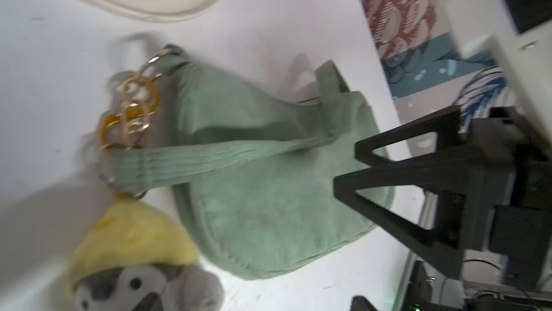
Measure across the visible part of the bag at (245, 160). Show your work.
Physical span ≈ 12.9 cm
Opposite edges: (239, 276), (250, 85)
Span in pixels = √((250 - 239)² + (276 - 85)²) = 191 px
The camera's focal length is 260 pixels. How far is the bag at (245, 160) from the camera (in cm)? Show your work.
Distance = focal length · physical span / span in pixels = 260 · 12.9 / 191 = 17.6 cm
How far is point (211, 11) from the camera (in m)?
0.23
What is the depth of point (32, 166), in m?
0.13
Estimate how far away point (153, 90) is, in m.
0.17
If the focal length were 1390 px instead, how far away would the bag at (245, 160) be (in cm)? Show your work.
Distance = focal length · physical span / span in pixels = 1390 · 12.9 / 191 = 93.9 cm
